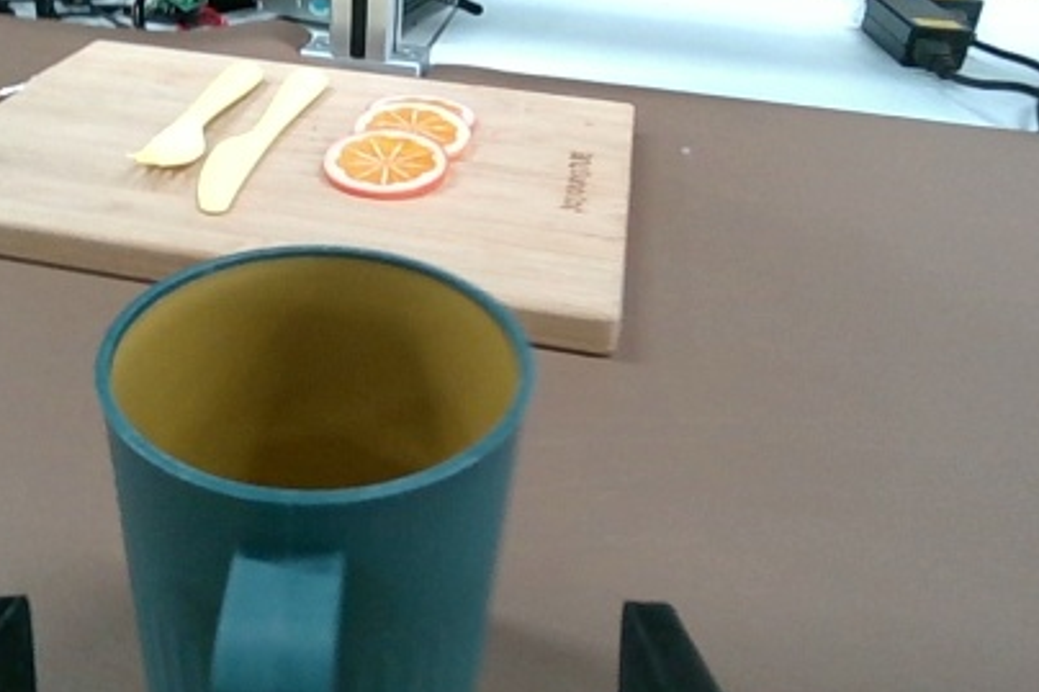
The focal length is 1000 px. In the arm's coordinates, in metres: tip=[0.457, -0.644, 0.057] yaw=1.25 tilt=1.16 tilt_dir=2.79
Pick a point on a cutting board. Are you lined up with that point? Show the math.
Cutting board: pixel (34, 181)
Spot straight below the gripper: (326, 658)
Offset right in the picture ≈ -0.140 m
Offset up in the picture ≈ 0.289 m
Picture right, in the arm's axes = (cos(yaw), sin(yaw)) = (cos(1.25), sin(1.25)) = (0.315, 0.949)
Picture up, in the arm's axes = (-sin(yaw), cos(yaw)) = (-0.949, 0.315)
Move = offset right · picture right + offset up · picture up = -0.140 · (0.315, 0.949) + 0.289 · (-0.949, 0.315) = (-0.318, -0.042) m
Goal = tip + move = (0.457, -0.644) + (-0.318, -0.042) = (0.139, -0.686) m
Distance to move = √((-0.318)² + (-0.042)²) = 0.321 m
Lined up (within 0.02 m)? 0.321 ≥ 0.02, so no
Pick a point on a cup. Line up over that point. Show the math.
Cup: pixel (315, 405)
Spot straight below the gripper: (326, 658)
Offset right in the picture ≈ -0.007 m
Offset up in the picture ≈ 0.074 m
Picture right, in the arm's axes = (cos(yaw), sin(yaw)) = (cos(1.25), sin(1.25)) = (0.315, 0.949)
Picture up, in the arm's axes = (-sin(yaw), cos(yaw)) = (-0.949, 0.315)
Move = offset right · picture right + offset up · picture up = -0.007 · (0.315, 0.949) + 0.074 · (-0.949, 0.315) = (-0.072, 0.017) m
Goal = tip + move = (0.457, -0.644) + (-0.072, 0.017) = (0.385, -0.627) m
Distance to move = √((-0.072)² + 0.017²) = 0.074 m
Lined up before moving (within 0.02 m)? 0.074 ≥ 0.02, so no
